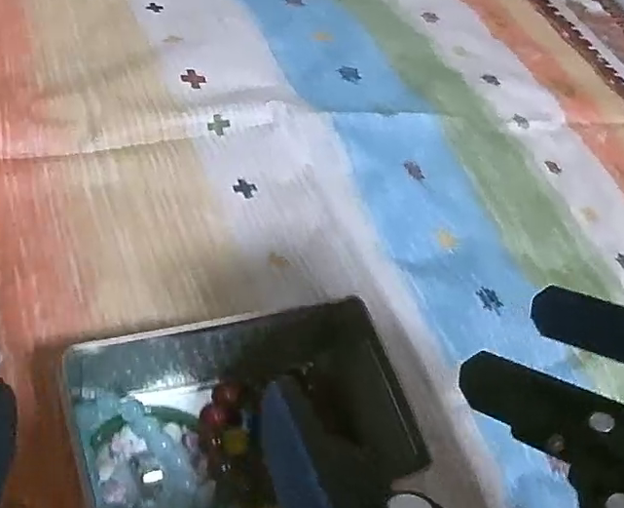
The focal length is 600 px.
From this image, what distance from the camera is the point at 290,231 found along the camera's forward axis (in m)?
0.378

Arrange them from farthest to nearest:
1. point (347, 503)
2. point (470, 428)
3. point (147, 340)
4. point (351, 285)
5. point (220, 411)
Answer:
point (351, 285) > point (470, 428) > point (220, 411) > point (147, 340) > point (347, 503)

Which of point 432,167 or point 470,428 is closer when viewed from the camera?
point 470,428

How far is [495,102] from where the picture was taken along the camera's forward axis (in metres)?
0.572

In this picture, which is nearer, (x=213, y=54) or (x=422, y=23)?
(x=213, y=54)

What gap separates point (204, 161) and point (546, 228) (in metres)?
0.288

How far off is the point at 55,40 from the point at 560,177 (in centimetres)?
46.3

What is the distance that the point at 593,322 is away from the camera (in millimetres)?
184

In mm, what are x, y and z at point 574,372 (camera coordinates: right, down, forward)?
(191, 81, 391)

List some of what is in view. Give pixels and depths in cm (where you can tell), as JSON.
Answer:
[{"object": "striped cloth", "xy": [226, 111], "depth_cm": 42.3}, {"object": "open metal box", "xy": [75, 374], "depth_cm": 22.3}, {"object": "pale blue bead bracelet", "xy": [158, 472]}]

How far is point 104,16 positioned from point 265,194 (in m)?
0.226

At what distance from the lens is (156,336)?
0.771ft

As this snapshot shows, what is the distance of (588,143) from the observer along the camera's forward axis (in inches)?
23.75

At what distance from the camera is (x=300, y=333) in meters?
0.283

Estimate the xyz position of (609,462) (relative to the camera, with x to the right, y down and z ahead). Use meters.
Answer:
(0.072, 0.046, 0.120)

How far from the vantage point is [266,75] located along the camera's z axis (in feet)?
1.535

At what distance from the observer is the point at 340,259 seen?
37.8cm

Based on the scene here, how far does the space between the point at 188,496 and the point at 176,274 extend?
0.419ft
